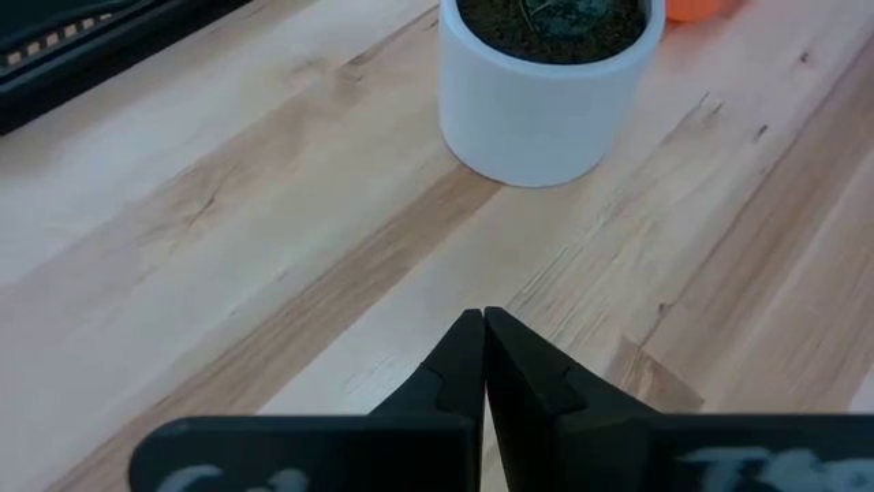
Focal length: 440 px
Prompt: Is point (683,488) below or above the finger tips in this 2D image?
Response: below

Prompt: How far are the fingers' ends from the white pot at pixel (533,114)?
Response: 113mm

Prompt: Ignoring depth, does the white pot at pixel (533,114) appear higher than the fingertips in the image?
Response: yes

